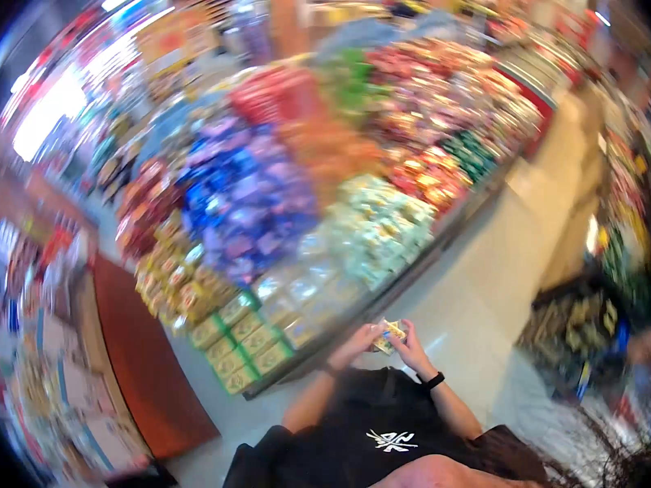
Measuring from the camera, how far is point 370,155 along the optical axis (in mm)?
839

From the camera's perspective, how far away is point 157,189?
618 millimetres

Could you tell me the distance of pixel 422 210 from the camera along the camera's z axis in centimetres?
69.2

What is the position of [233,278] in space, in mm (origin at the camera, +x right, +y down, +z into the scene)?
(-271, 100, 695)

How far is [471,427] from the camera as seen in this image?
371mm

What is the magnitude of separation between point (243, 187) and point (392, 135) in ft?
1.95

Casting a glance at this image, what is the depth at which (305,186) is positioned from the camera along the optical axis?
0.70 m

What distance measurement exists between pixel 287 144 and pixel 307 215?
21.7 cm

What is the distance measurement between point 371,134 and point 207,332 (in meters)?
0.88

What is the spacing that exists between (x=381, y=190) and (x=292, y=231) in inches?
11.38

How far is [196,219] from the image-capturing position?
61.8cm

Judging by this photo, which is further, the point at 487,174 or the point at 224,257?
the point at 487,174

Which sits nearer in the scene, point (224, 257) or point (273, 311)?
point (224, 257)

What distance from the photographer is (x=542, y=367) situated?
0.91m

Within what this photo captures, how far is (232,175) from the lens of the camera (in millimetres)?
606

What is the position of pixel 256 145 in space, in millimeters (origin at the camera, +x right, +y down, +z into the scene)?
(-194, -273, 638)

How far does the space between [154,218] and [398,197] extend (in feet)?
2.42

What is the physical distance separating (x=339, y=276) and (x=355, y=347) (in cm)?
22.2

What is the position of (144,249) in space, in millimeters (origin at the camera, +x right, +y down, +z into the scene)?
(-572, 18, 636)

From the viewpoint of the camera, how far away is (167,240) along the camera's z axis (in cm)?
65.9
